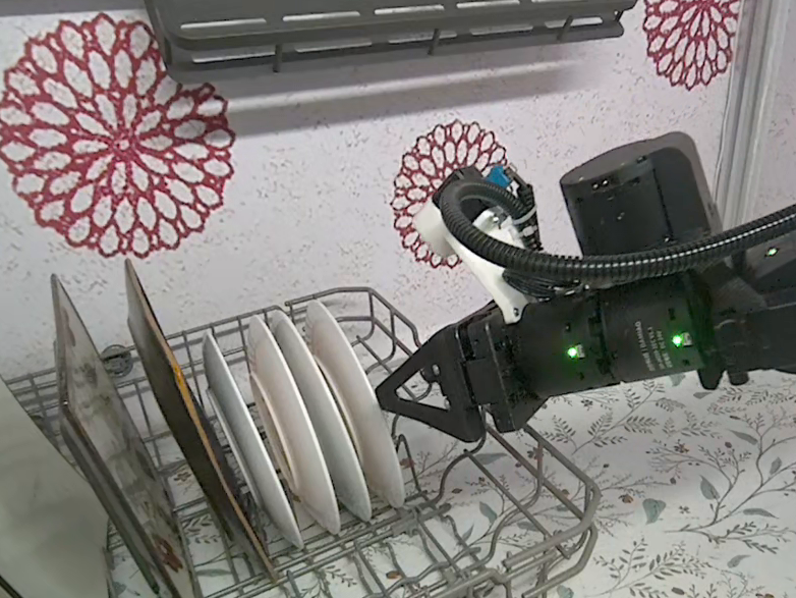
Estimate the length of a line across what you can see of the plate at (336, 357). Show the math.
Physical size ≈ 16.8 cm
Opposite edges: (313, 302), (400, 505)
Size in the image = √((400 − 313)² + (505 − 302)²) = 221 px
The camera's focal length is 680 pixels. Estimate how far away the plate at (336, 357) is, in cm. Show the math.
Depth = focal length × physical size ÷ size in the image = 680 × 16.8 ÷ 221 = 51.7 cm
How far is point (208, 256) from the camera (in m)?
0.736
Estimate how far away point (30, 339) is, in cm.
68.4
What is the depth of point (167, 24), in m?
0.543
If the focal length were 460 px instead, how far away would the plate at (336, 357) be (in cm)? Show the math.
Depth = focal length × physical size ÷ size in the image = 460 × 16.8 ÷ 221 = 35.0 cm
